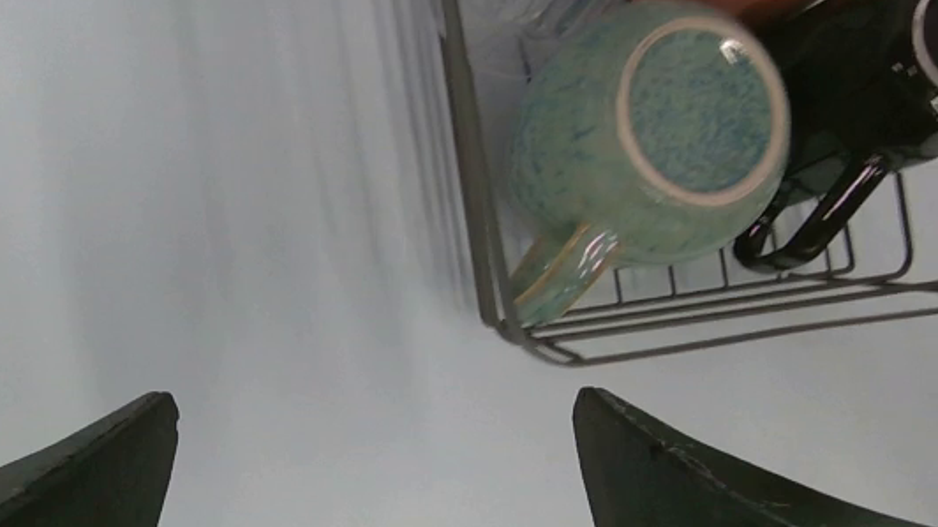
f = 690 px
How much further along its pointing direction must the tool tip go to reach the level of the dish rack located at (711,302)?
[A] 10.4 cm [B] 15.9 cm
[B]

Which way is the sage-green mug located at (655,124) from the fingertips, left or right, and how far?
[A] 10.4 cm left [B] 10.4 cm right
[B]

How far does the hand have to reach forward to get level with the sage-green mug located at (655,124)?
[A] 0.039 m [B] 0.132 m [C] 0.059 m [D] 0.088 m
[B]

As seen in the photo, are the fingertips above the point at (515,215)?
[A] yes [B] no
[B]

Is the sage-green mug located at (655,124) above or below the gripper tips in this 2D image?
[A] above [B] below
[A]

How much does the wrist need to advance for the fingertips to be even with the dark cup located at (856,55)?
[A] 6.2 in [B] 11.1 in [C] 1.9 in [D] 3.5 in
[A]

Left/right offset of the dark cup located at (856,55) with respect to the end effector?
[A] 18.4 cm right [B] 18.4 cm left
[A]

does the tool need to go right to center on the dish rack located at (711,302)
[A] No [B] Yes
[B]

